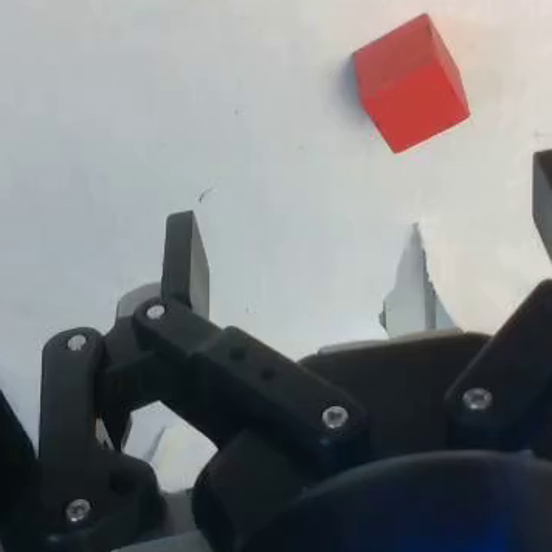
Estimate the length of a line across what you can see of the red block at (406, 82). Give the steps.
Physical span ≈ 6.7 cm
Endpoints: (381, 37), (435, 135)
Apparent span = √((435 - 381)² + (135 - 37)²) = 112 px
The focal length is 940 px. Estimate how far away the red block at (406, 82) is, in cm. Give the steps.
Depth = focal length × physical span / apparent span = 940 × 6.7 / 112 = 56.2 cm
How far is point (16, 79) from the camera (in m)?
0.60
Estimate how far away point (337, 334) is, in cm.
77.8
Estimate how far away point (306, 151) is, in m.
0.64
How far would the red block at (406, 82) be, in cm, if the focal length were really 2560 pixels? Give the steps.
Depth = focal length × physical span / apparent span = 2560 × 6.7 / 112 = 153.1 cm
